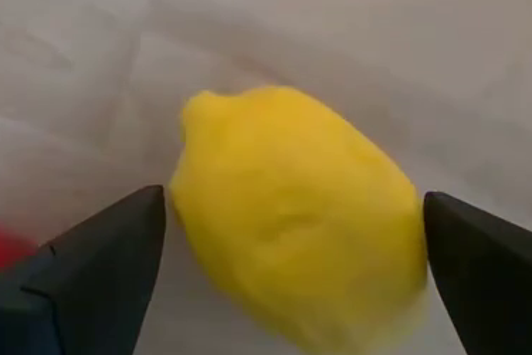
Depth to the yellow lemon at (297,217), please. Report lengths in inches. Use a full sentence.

From the viewpoint of this photo, the yellow lemon at (297,217) is 3.7 in away.

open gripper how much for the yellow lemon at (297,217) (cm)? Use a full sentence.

The span of the yellow lemon at (297,217) from edge to edge is 4.5 cm.

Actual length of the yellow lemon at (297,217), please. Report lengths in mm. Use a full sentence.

The object referred to as the yellow lemon at (297,217) is roughly 67 mm long.

